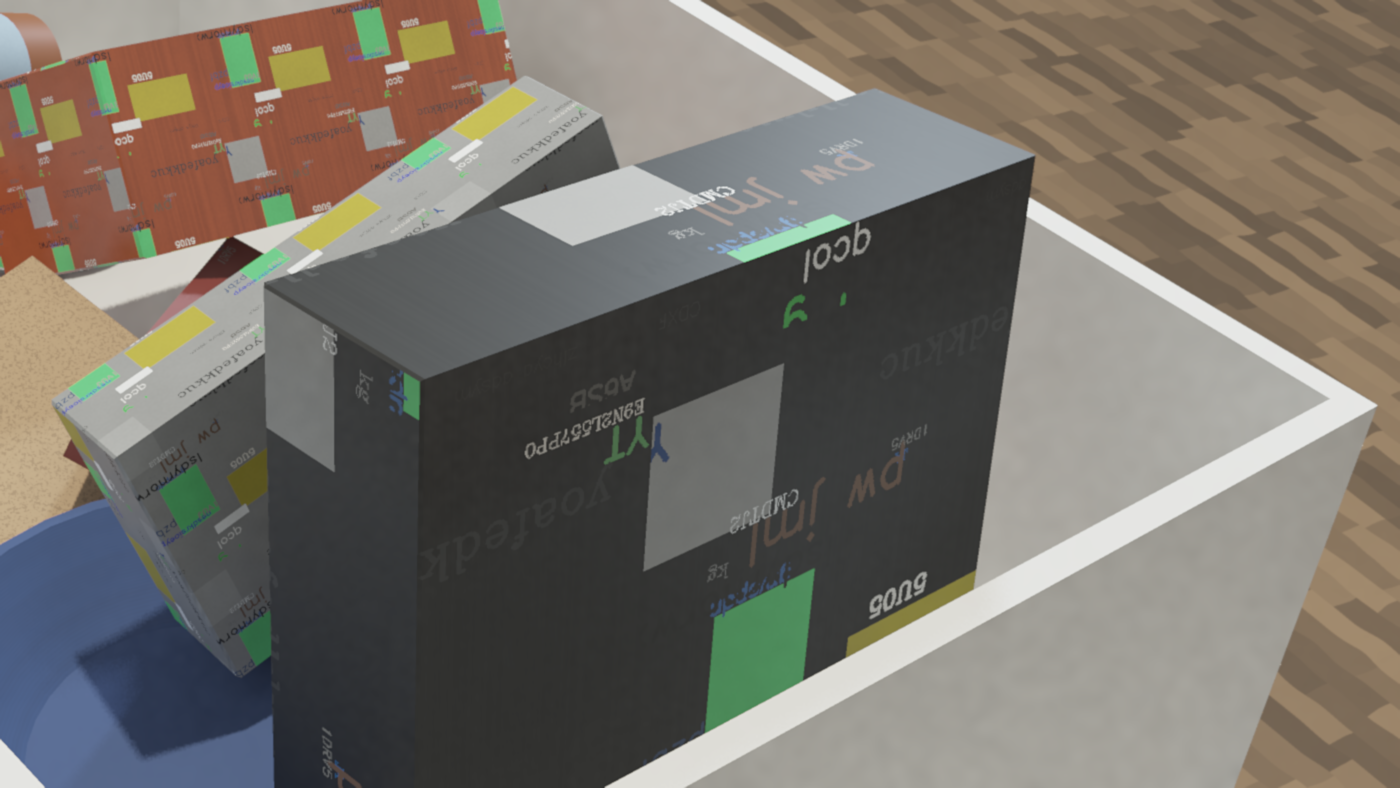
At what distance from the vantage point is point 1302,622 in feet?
6.871

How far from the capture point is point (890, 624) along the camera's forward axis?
0.698 m

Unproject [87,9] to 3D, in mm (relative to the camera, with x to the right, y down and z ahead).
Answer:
(-266, -167, 1062)

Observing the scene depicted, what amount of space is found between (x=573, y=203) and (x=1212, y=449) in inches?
9.45

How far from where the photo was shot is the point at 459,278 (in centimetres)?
56.8

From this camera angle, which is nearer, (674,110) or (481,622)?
(481,622)

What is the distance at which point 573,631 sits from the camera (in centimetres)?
59.5

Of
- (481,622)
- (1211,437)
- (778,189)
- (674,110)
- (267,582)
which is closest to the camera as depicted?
(481,622)

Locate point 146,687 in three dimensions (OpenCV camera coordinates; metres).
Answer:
(-0.157, 0.083, 0.693)

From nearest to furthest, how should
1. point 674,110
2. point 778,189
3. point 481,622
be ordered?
point 481,622
point 778,189
point 674,110

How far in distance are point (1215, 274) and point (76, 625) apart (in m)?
2.021

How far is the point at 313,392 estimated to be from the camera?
21.93 inches

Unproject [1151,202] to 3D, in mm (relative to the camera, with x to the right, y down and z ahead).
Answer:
(496, -211, 2689)

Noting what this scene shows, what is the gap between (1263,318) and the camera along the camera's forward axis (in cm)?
251.5

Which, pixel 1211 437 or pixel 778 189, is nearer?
pixel 778 189

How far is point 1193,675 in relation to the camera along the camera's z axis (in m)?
0.715

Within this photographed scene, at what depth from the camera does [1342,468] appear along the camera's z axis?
715 mm

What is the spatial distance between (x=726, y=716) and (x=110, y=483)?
0.175 meters

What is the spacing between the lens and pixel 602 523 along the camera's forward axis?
58.7 centimetres

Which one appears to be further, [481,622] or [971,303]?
[971,303]

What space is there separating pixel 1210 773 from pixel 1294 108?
229.4 cm

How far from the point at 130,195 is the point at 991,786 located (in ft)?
1.091

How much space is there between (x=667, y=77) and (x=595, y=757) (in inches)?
12.82
